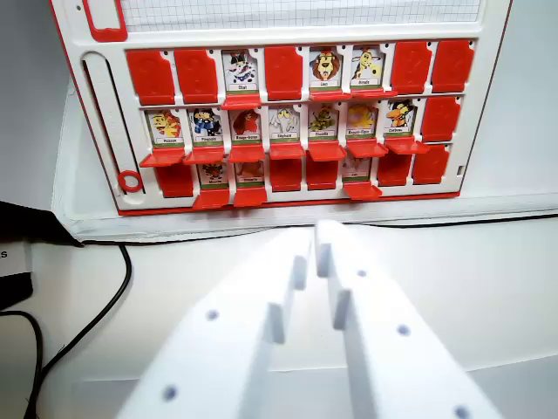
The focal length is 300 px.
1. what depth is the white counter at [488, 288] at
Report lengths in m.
0.278 m.
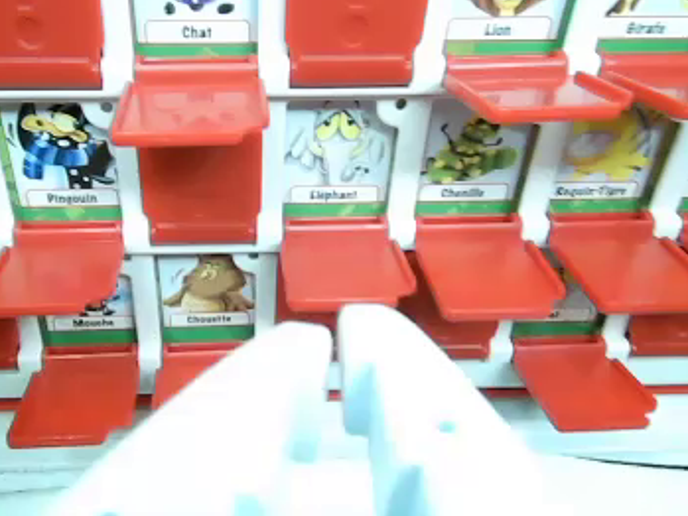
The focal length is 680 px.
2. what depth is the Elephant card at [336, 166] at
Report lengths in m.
0.164 m.
